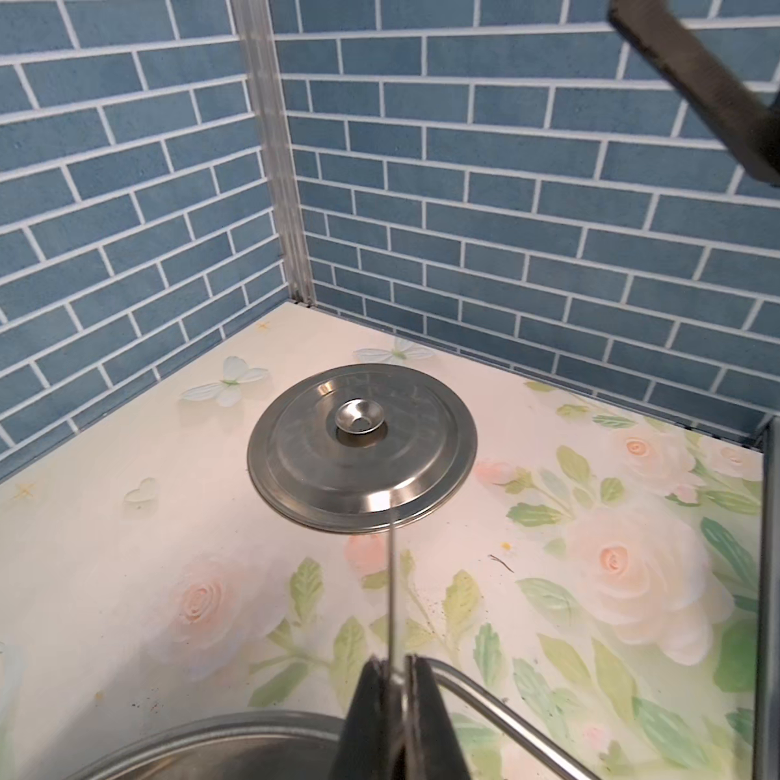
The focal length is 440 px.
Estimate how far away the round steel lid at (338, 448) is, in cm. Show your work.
Real span ~ 25.4 cm
Edge pixels: (248, 448), (475, 448)
Apparent span = 475 - 248 = 227 px
Distance from the camera = focal length * real span / apparent span = 440 * 25.4 / 227 = 49.2 cm
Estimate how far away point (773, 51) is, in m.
0.35
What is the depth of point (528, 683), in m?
0.32
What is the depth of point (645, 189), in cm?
44.2
